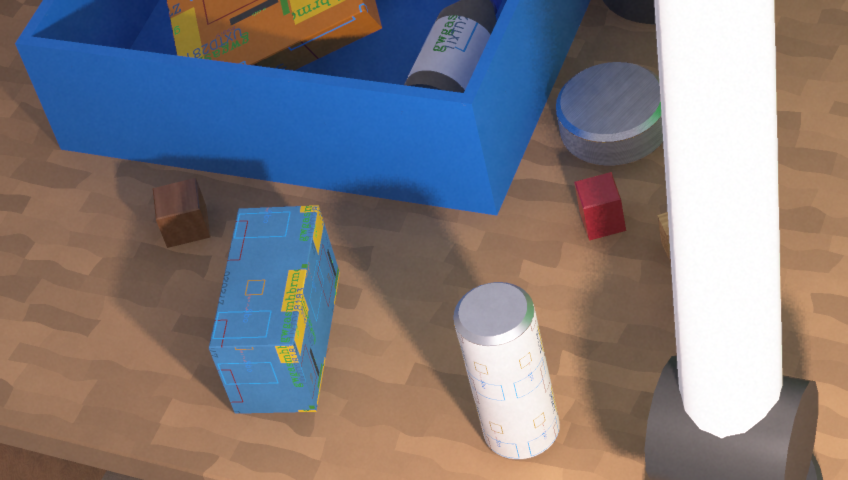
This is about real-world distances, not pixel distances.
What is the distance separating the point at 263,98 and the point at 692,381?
1.548 feet

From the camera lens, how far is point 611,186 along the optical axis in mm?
1608

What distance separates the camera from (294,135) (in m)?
1.672

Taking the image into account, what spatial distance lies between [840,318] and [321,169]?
16.36 inches

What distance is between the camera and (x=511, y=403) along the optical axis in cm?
145.4

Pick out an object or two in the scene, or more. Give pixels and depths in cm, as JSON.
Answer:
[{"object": "block", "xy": [600, 206], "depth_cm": 160.1}]

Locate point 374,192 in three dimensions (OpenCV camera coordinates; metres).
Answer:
(-0.038, -0.037, 1.691)

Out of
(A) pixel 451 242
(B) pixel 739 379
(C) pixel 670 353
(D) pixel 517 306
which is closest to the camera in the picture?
(B) pixel 739 379

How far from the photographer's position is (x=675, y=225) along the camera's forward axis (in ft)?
4.112

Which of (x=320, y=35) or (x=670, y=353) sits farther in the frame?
(x=320, y=35)

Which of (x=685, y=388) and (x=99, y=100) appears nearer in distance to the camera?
(x=685, y=388)

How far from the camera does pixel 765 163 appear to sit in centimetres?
121.5

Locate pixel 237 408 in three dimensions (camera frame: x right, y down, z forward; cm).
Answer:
(-13.3, 12.0, 157.2)

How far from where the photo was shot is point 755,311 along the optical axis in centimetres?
127.6

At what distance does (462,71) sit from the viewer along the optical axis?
1.702m

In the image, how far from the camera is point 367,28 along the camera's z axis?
1.696 m

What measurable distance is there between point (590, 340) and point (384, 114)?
0.741 ft

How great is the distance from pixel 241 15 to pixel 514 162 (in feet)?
0.813
